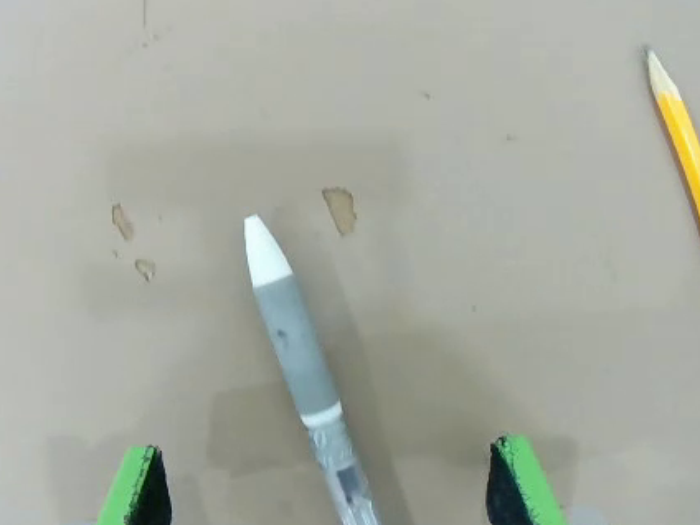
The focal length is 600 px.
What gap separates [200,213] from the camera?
6.00 inches

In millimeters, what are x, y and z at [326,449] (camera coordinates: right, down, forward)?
(-6, 49, 153)

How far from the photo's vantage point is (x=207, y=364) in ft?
0.513

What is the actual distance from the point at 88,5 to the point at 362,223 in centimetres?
9.9

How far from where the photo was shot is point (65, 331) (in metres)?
0.157

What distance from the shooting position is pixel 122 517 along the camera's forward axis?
10.6cm

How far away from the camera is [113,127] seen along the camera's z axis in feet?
0.494

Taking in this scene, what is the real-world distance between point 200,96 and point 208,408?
8.4cm

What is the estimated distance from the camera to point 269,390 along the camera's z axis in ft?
0.514

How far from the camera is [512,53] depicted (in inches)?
5.76

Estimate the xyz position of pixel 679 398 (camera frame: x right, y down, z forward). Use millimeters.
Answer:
(97, 38, 154)

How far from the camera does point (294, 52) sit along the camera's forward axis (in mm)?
147

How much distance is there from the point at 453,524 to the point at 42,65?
6.96 inches

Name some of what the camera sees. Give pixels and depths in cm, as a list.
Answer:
- white pen (297, 359): 15.1 cm

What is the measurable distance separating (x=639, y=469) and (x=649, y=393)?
0.078ft
